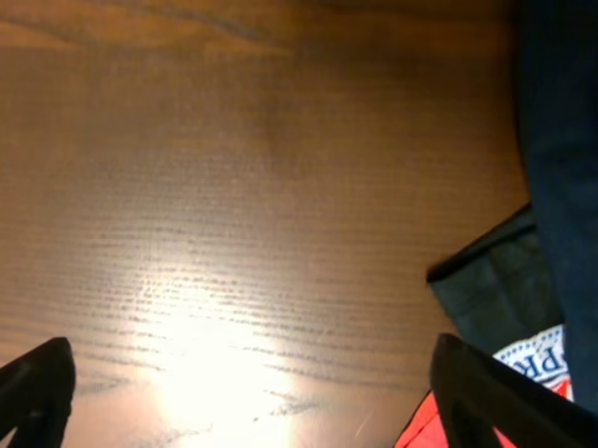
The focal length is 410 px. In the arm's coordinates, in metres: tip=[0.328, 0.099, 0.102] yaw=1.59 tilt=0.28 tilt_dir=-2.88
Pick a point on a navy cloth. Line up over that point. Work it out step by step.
Navy cloth: at (583, 67)
Where the gripper would land: (265, 256)
Offset right in the picture ≈ 0.132 m
Offset up in the picture ≈ 0.087 m
Picture right, in the arm's axes = (cos(yaw), sin(yaw)) = (cos(1.59), sin(1.59)) = (-0.019, 1.000)
Picture up, in the arm's axes = (-sin(yaw), cos(yaw)) = (-1.000, -0.019)
Move = offset right × picture right + offset up × picture up = 0.132 × (-0.019, 1.000) + 0.087 × (-1.000, -0.019) = (-0.090, 0.130) m
New position = tip + move = (0.328, 0.099) + (-0.090, 0.130) = (0.238, 0.229) m
Distance to move = √((-0.090)² + 0.130²) = 0.158 m
Lined up already (within 0.02 m)? 0.158 ≥ 0.02, so no
